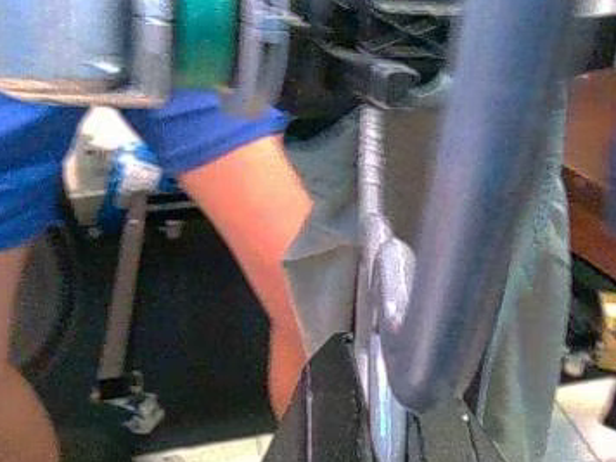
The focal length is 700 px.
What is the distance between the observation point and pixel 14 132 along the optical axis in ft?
1.826

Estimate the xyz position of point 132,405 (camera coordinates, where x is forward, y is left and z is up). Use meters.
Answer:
(1.115, 0.286, -0.286)

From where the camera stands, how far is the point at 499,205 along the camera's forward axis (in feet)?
0.187

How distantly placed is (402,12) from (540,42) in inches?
7.61

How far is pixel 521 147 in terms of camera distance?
0.054m

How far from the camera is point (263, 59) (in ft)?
0.715

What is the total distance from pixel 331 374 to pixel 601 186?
46.8cm

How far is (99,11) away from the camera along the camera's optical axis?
209mm

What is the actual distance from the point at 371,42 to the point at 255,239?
1.433ft

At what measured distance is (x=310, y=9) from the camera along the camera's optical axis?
0.224 metres

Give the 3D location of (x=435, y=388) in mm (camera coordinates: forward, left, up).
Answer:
(67, -12, -15)

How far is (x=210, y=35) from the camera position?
215mm

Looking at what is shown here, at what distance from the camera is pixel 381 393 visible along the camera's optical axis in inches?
3.20

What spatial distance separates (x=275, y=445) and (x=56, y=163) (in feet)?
1.913

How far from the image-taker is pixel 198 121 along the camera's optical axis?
626 mm

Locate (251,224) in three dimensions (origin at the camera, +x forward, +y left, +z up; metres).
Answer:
(0.650, 0.052, 0.006)
